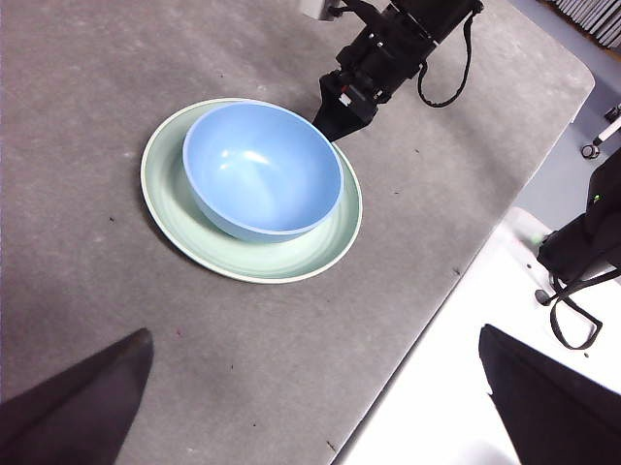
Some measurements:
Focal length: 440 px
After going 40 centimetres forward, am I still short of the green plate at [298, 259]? no
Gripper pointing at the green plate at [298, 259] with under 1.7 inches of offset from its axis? no
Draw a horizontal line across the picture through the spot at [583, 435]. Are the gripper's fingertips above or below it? In the picture, the gripper's fingertips are above the spot at [583, 435].
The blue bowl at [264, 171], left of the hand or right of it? Left!
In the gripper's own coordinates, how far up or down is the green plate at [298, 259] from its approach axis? Move the gripper 0.088 metres down.
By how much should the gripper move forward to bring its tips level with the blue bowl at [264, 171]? The blue bowl at [264, 171] is 0.318 metres ahead.
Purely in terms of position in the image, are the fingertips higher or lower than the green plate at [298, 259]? In the image, the fingertips appear lower than the green plate at [298, 259].
